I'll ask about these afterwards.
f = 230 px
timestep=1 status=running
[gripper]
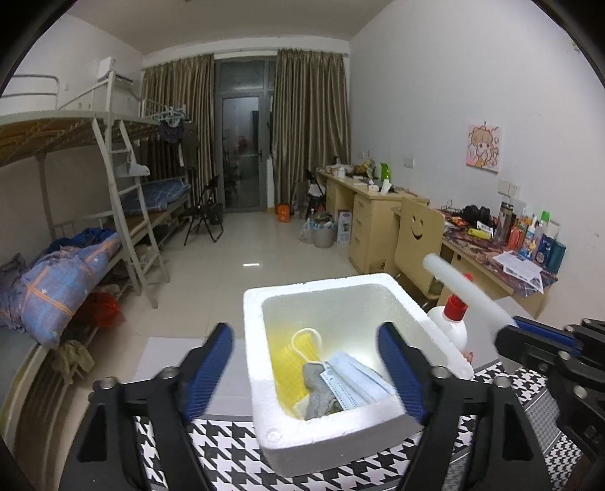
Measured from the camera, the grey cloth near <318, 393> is 0.22 meters away.
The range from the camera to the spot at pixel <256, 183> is 3.54 meters.
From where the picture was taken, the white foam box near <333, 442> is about 0.12 meters away.
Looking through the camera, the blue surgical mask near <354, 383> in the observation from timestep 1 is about 0.21 meters away.
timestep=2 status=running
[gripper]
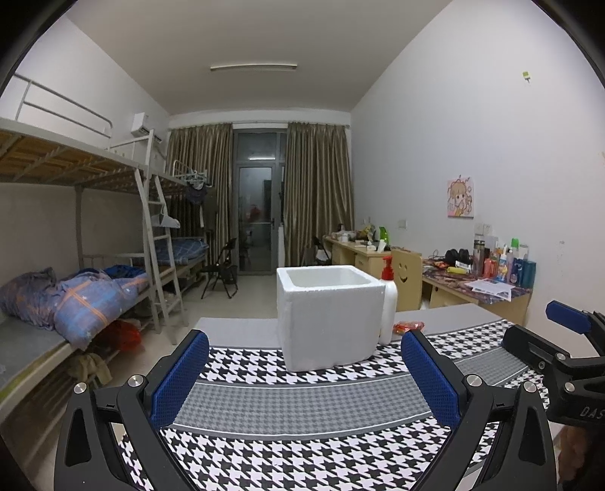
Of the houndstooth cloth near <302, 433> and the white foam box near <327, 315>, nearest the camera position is the houndstooth cloth.
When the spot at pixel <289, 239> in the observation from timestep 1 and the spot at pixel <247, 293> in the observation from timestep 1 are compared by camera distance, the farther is the spot at pixel <289, 239> in the observation from timestep 1.
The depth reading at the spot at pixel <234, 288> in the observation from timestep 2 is 3.37 meters.
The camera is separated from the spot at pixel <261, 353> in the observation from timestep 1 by 0.17 meters.
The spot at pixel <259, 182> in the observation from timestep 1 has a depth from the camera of 3.54 meters.
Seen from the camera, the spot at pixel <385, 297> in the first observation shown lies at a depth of 0.26 meters.
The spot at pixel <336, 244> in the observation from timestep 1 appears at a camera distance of 2.61 meters.
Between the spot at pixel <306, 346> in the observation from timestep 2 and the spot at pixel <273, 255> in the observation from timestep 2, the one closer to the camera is the spot at pixel <306, 346> in the observation from timestep 2.
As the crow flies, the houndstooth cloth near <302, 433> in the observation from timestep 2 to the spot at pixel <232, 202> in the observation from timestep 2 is 3.95 meters.
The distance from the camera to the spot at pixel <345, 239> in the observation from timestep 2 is 2.93 meters.
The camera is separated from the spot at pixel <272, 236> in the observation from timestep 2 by 4.05 meters.
